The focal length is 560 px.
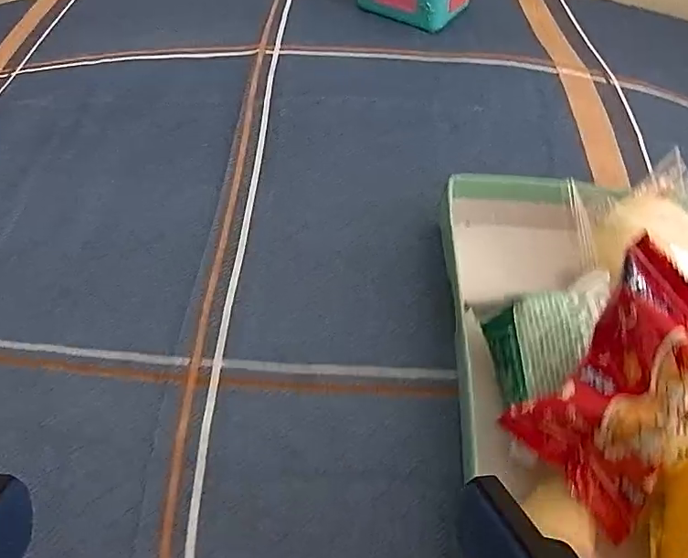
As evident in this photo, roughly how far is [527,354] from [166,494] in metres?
0.15

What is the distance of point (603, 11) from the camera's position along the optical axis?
0.44 metres

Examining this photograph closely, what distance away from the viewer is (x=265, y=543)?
7.39 inches

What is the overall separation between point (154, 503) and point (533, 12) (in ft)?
1.48

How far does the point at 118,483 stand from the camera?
0.644 ft

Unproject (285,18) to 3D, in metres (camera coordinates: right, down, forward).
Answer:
(-0.036, -0.194, 0.384)

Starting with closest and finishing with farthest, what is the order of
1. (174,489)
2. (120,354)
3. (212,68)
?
(174,489) < (120,354) < (212,68)

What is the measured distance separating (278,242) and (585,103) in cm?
23.1

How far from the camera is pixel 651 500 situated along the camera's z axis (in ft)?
0.54

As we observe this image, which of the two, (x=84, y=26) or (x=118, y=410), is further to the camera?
(x=84, y=26)

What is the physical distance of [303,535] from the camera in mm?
191

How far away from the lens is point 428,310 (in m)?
0.25

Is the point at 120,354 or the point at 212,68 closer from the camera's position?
the point at 120,354

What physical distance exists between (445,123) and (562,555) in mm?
274

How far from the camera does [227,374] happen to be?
0.745 ft

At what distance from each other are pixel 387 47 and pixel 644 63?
0.22 meters

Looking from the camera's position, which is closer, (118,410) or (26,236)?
(118,410)

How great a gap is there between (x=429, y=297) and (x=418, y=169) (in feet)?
0.26

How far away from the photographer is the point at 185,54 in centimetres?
35.7

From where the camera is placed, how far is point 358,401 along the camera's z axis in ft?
0.73

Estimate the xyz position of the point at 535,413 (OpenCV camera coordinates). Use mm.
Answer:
(62, 41, 168)

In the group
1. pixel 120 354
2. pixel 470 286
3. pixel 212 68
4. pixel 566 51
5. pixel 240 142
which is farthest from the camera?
pixel 566 51

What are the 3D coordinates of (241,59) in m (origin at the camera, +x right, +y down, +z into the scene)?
(-0.063, -0.148, 0.351)
